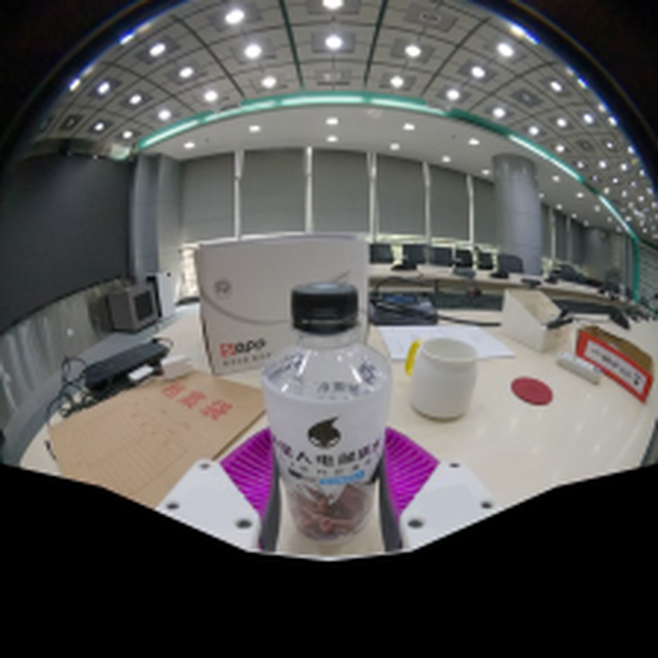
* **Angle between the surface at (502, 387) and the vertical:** 90°
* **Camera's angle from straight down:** 71°
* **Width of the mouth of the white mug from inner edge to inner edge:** 0.074 m
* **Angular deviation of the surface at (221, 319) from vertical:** 1°
